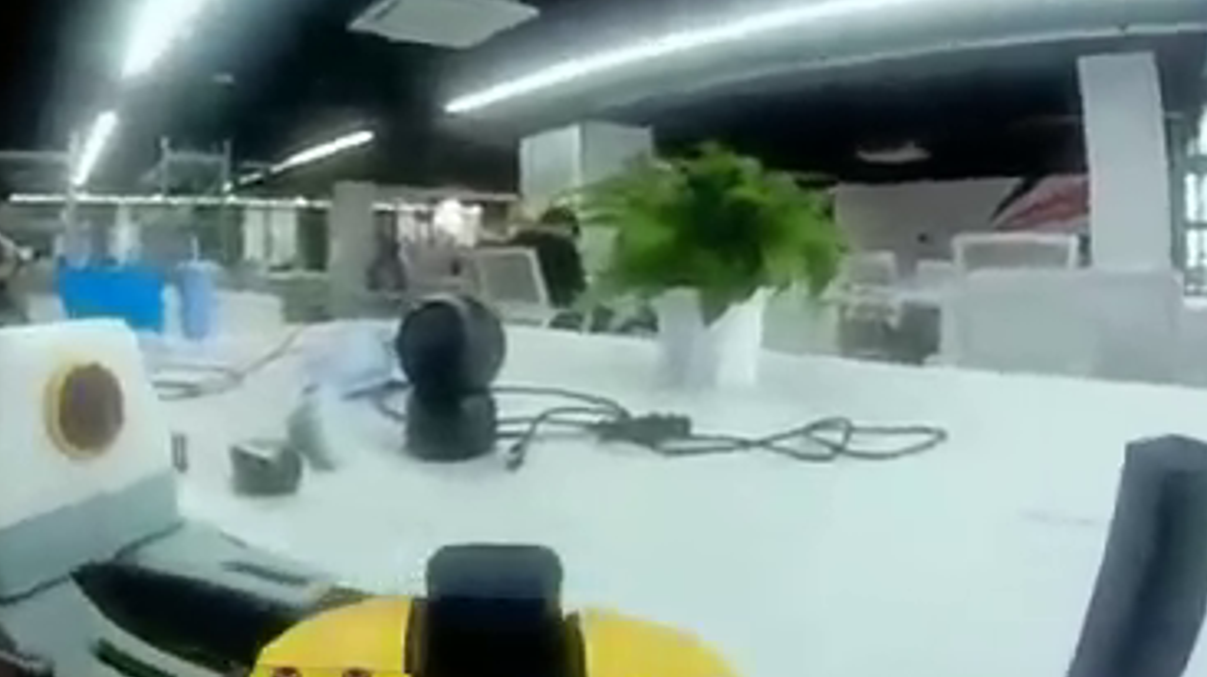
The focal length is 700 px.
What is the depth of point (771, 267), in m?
0.811
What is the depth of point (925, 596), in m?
0.289
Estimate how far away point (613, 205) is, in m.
0.906
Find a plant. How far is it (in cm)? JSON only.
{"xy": [708, 221], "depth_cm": 82.9}
